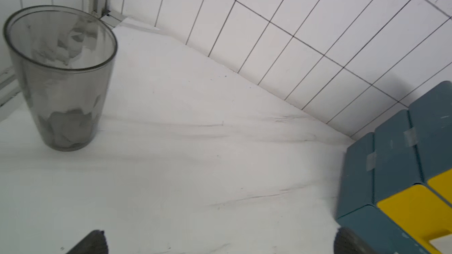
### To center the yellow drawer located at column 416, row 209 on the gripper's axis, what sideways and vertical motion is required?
27.4 centimeters right and 16.4 centimeters down

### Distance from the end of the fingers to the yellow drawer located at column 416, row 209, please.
35.4 centimeters

